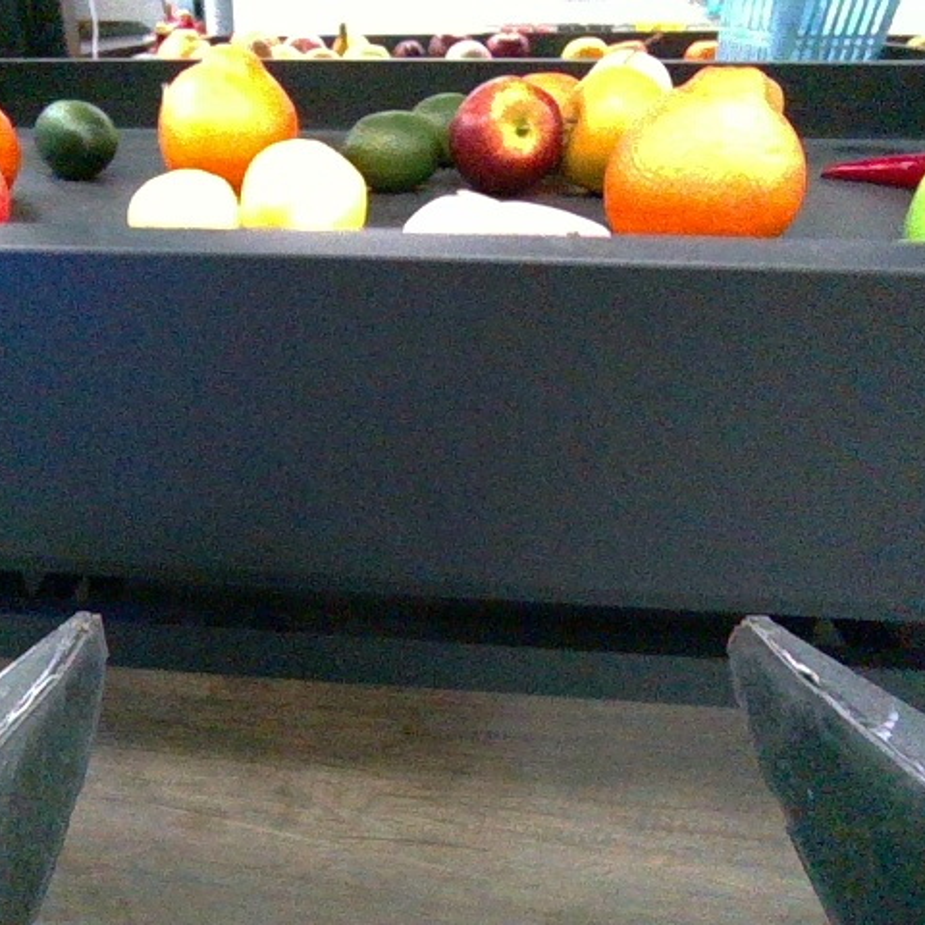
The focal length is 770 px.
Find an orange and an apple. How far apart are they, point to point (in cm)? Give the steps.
Orange: at (197, 130), depth ~ 52.6 cm
Apple: at (505, 133), depth ~ 51.9 cm
Difference in the image plane ~ 21.1 cm
Depth difference = 52.6 - 51.9 = 0.7 cm
Total distance = sqrt(difference in the image plane**2 + depth difference**2) = sqrt(21.1**2 + 0.7**2) = 21.1 cm
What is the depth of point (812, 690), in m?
0.083
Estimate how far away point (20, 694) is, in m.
0.080
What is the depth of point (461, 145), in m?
0.537
